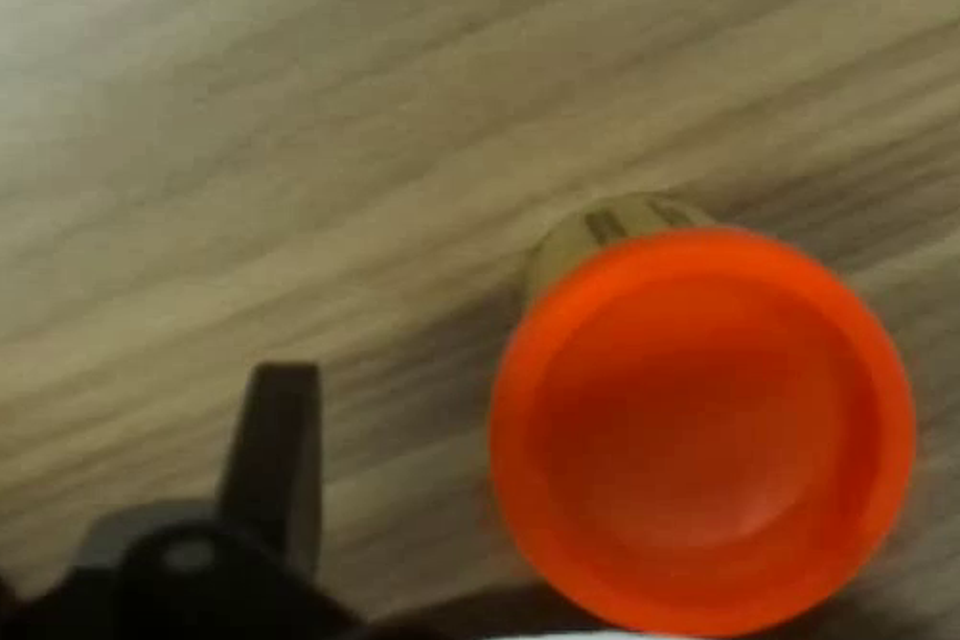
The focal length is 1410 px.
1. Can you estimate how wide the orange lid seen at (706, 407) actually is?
5.0 centimeters
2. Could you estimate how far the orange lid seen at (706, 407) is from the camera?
17.1 centimeters
